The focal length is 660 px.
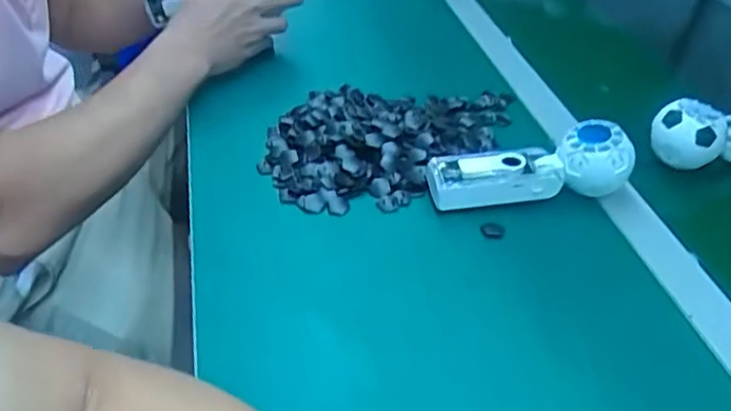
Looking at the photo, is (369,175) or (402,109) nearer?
(369,175)

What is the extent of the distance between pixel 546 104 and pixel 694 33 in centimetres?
55.1

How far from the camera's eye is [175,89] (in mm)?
592

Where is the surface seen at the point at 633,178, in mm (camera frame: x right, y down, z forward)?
(261, -26, 642)

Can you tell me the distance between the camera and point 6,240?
1.733 ft

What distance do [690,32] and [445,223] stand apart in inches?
45.39

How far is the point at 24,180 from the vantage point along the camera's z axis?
0.524m

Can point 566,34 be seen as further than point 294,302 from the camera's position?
Yes

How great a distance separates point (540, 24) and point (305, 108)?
0.508 meters

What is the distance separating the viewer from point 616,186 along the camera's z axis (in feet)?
1.800

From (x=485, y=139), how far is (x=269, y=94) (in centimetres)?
22.8

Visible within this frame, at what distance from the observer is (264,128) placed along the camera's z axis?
635mm

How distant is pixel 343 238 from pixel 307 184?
0.186ft

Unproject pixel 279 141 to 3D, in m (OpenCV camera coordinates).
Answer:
(-0.080, -0.059, 0.613)

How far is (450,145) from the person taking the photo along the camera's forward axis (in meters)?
0.609

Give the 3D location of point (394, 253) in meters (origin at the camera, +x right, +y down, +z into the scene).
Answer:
(0.025, 0.041, 0.562)

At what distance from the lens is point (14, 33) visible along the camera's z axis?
2.318 feet

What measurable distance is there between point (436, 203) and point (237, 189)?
17.5 centimetres

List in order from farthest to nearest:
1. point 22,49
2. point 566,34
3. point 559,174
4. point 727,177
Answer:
point 566,34, point 22,49, point 727,177, point 559,174

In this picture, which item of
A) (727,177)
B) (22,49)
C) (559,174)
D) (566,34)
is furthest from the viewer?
(566,34)

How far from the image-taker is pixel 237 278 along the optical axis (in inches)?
22.35

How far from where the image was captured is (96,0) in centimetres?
85.6
